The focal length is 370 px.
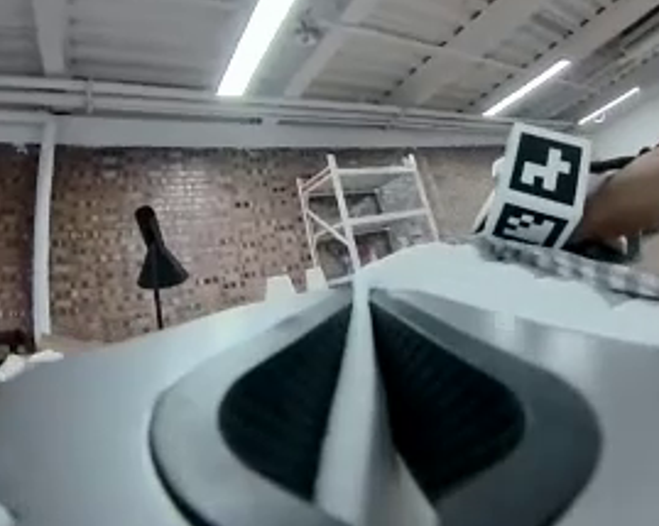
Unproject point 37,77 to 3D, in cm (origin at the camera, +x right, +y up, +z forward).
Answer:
(-216.8, 113.7, 208.4)

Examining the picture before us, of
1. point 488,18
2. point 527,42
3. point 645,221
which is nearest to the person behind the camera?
point 645,221

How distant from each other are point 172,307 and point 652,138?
244.41 inches

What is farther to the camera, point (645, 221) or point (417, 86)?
point (417, 86)

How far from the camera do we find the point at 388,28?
2724 mm

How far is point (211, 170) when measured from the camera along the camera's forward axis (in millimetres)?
3105

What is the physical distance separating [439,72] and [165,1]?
2.695 metres

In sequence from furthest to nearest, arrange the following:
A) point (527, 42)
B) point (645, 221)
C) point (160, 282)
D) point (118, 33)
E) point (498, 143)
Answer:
point (498, 143) > point (527, 42) > point (118, 33) > point (160, 282) > point (645, 221)

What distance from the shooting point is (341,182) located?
128.11 inches

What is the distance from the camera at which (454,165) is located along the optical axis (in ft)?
14.710

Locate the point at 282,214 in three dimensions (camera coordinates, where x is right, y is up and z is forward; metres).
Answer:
(-0.418, 0.424, 3.360)

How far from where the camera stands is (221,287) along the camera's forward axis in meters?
3.022

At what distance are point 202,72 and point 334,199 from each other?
1.717 meters

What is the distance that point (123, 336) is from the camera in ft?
8.666

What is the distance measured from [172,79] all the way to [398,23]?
2093mm

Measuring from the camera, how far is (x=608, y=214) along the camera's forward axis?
262 mm

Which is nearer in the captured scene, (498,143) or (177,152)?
(177,152)

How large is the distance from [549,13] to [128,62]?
4.129m

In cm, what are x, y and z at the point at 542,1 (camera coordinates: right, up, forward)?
(182.4, 202.7, 224.8)

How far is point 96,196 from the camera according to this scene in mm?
2632

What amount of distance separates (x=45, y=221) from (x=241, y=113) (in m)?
1.779

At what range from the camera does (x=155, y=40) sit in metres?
2.314

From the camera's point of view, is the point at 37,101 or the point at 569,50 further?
the point at 569,50
